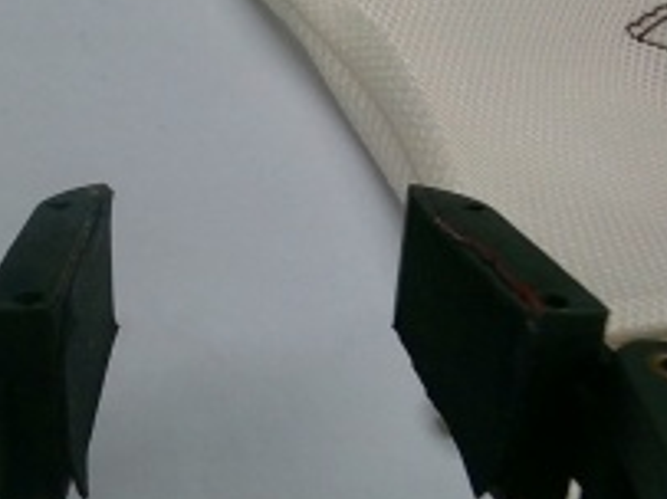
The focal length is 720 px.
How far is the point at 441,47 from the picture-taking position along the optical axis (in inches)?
11.36

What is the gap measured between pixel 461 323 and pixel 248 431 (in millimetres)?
101

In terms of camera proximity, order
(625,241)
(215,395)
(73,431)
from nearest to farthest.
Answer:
(73,431) < (215,395) < (625,241)

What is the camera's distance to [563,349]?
79 mm

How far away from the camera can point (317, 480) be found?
176mm

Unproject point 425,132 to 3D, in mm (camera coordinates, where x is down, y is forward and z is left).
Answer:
(-38, 240, -28)

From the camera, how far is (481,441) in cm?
8.9

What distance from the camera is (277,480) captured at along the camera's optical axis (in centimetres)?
17.3

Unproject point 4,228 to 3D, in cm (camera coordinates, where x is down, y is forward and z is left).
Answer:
(-0.6, 19.2, 9.4)

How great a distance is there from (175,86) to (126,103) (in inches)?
0.83

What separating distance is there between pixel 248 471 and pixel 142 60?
0.16 m

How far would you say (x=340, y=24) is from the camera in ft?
0.88

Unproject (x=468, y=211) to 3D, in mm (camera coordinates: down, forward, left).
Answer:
(-5, 100, -17)

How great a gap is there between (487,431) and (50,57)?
0.21 meters

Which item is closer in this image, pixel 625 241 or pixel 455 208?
pixel 455 208

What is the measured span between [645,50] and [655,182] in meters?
0.08

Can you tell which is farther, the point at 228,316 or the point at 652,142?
the point at 652,142

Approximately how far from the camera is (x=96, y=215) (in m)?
0.09

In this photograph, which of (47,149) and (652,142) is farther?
(652,142)

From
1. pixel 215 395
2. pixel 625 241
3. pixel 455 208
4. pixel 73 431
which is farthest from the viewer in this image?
pixel 625 241

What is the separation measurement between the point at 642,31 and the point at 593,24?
2.4 cm

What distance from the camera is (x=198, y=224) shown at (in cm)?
21.5

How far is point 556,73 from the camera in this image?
1.034 feet
